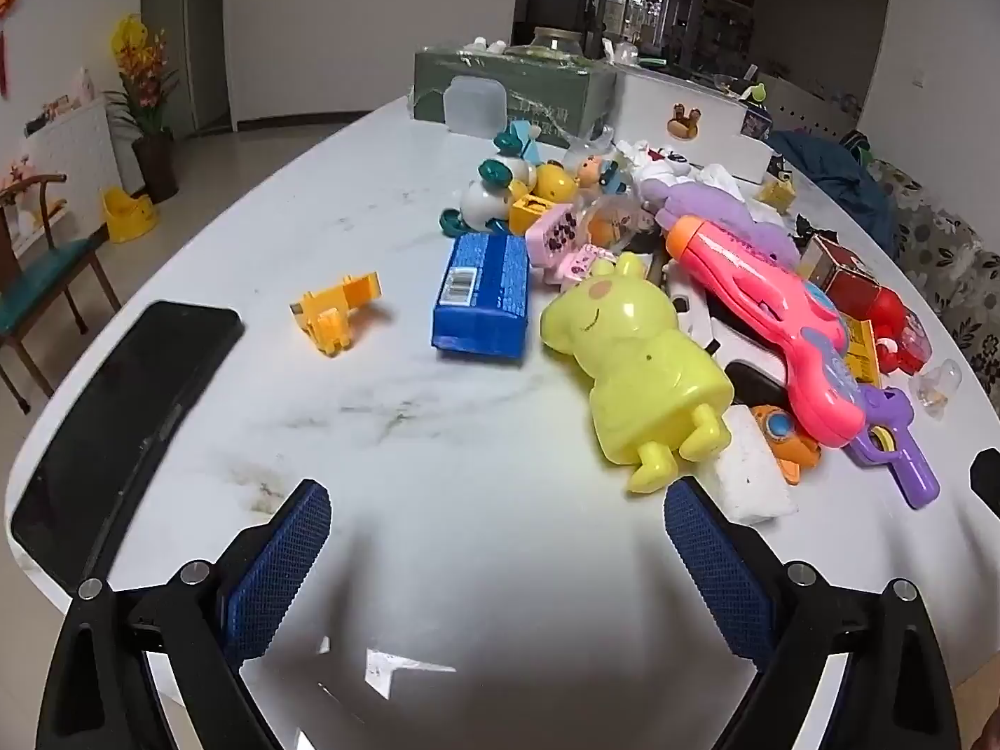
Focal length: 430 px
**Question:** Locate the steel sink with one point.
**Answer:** This image doesn't seem to have a steel sink in it.

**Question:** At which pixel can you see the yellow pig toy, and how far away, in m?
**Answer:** <631, 362>, 0.14 m

